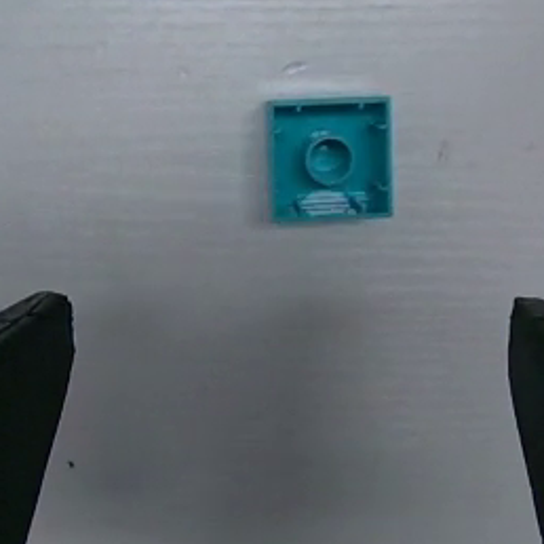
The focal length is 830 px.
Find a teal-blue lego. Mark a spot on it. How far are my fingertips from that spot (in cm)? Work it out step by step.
Where the fingertips would meet: pixel (285, 314), depth ≈ 14.9 cm
Teal-blue lego: pixel (327, 140), depth ≈ 22.0 cm
Forward = object depth − fingertip depth = 22.0 − 14.9 = 7.1 cm
Right of the fingertips ≈ 0.9 cm
Down from the fingertips ≈ -3.8 cm
Straight-line distance = √(forward² + right² + down²) = √(7.1² + 0.9² + (-3.8)²) = 8.1 cm
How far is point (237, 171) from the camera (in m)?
0.235
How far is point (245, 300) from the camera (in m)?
0.242
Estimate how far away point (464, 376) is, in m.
0.253
